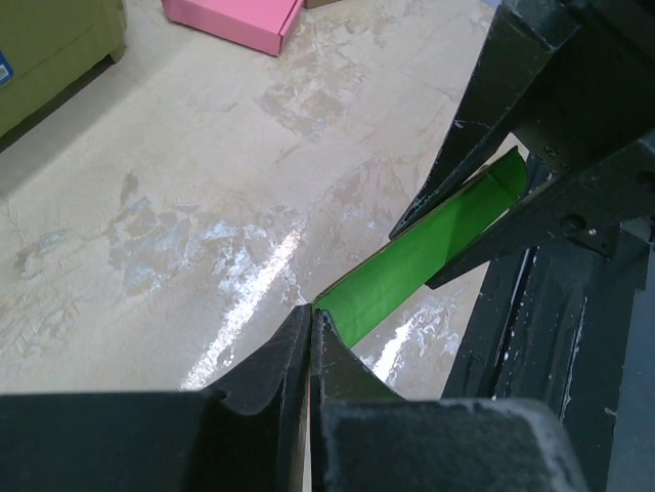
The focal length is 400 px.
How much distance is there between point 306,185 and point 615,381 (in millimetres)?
347

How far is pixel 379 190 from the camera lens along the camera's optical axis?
0.412 m

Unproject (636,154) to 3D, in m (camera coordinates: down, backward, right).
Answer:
(-0.025, -0.104, 0.080)

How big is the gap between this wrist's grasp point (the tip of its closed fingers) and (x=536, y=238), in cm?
8.9

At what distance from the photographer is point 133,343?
0.304 metres

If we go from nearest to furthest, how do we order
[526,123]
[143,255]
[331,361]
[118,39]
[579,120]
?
[331,361] → [579,120] → [526,123] → [143,255] → [118,39]

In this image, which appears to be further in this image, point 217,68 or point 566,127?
point 217,68

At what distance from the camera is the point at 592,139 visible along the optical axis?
13.8cm

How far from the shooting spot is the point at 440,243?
7.22 inches

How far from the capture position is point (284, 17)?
0.452 m

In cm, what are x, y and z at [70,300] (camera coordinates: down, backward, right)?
(4.0, -30.6, -20.5)

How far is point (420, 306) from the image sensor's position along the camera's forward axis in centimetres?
36.8

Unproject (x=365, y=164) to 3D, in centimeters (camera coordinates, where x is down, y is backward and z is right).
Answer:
(-9.0, -42.3, 3.4)

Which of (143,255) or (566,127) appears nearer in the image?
(566,127)

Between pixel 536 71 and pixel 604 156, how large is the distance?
31 mm

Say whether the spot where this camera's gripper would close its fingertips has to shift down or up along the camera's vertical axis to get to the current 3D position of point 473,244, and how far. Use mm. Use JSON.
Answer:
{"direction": "up", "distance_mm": 27}

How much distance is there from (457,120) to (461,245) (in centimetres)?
6.2

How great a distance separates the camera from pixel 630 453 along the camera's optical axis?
343 millimetres

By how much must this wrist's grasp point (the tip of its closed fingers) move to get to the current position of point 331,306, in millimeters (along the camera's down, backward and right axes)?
(-2, -10, 7)

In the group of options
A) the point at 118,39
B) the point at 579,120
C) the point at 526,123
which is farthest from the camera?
the point at 118,39

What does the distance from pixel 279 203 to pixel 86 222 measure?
16.6 centimetres

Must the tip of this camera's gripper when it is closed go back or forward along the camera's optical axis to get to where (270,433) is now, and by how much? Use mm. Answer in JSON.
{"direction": "back", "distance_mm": 95}

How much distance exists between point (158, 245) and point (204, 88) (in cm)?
18.4

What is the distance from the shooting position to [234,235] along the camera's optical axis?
0.358 metres

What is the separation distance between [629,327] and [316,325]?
1.356 feet

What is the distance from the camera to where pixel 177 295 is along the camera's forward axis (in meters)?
0.326

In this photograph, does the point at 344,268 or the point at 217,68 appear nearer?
the point at 344,268
